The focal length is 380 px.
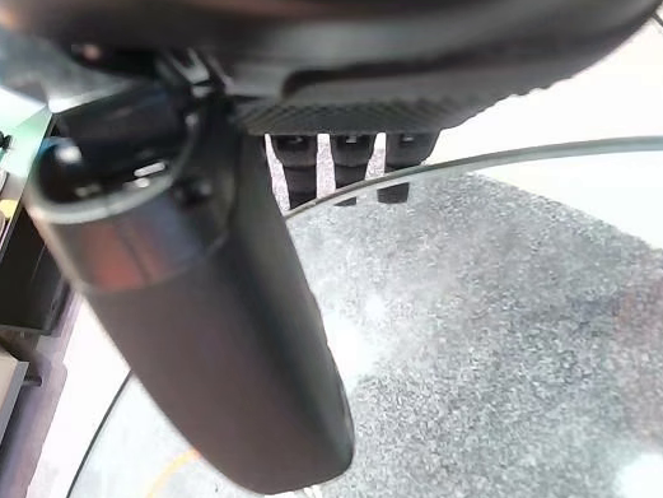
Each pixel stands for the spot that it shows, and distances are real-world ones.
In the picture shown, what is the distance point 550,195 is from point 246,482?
1.670ft

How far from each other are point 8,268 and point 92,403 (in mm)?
471

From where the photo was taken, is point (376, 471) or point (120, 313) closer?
point (120, 313)

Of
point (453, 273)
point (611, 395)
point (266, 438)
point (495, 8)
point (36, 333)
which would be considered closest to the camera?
point (495, 8)

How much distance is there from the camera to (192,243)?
0.046 metres

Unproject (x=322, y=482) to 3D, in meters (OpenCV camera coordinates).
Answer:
(-0.002, 0.048, 0.080)

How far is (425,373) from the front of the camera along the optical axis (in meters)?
0.484

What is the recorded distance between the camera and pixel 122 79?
0.145 feet

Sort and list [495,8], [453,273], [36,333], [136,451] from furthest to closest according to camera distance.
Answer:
[36,333] → [136,451] → [453,273] → [495,8]

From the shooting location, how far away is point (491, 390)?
44.2cm

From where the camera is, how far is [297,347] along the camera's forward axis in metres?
0.063

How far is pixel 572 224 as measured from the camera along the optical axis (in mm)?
458

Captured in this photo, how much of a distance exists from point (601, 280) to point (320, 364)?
1.505ft

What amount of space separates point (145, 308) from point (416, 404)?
0.483 metres

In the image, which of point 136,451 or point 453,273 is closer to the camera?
point 453,273

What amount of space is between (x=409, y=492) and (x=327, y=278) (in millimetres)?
296

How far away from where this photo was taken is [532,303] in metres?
0.451

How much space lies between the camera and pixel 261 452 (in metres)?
0.067

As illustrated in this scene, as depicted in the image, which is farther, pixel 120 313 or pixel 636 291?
pixel 636 291

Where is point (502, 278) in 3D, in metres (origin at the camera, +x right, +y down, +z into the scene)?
(0.207, 0.035, 0.477)

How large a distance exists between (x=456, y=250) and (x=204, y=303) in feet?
1.645

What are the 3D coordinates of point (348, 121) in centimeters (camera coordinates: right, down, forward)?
(0.3, -2.1, 6.2)

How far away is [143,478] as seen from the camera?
65.5cm
